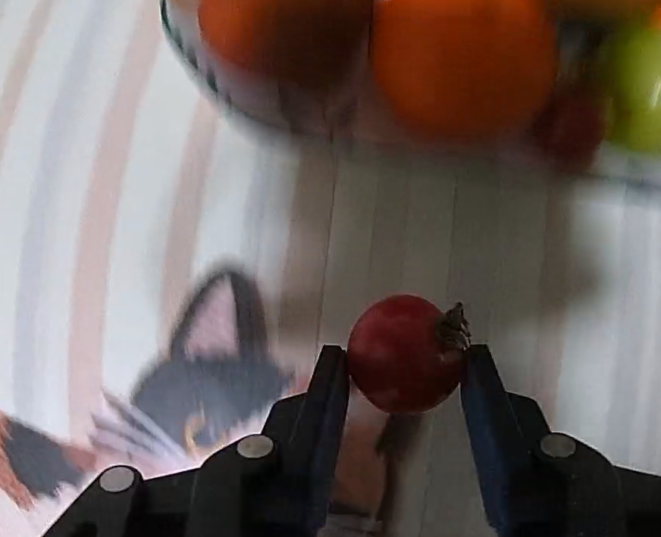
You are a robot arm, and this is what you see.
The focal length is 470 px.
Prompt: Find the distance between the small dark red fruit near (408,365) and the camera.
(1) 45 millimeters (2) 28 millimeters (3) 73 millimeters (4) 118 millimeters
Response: 4

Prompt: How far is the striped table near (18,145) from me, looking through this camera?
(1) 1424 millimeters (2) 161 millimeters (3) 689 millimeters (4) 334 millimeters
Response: 2

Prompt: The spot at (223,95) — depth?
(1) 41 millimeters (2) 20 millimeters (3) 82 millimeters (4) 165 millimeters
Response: 4

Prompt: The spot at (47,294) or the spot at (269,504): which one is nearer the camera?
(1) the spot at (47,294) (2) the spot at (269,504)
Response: 2

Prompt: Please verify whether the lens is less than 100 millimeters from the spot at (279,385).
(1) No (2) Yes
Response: 1

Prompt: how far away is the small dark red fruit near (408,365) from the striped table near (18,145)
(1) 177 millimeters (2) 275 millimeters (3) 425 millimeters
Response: 1

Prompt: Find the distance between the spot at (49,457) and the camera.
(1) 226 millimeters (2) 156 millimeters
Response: 2

